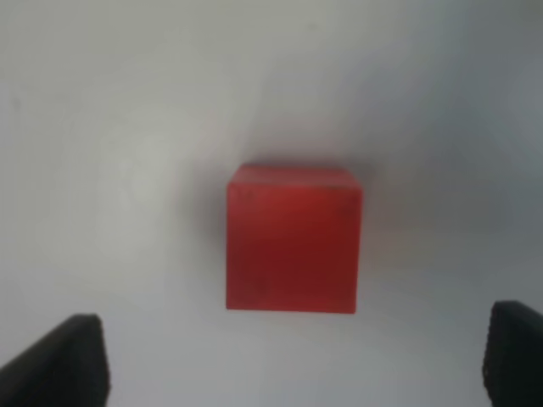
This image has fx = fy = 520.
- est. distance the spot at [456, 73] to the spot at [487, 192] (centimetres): 4.5
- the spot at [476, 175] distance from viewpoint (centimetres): 19.0
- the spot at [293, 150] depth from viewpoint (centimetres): 18.9
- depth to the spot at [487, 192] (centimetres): 19.1
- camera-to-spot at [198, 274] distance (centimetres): 19.7
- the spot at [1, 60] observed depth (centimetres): 18.5
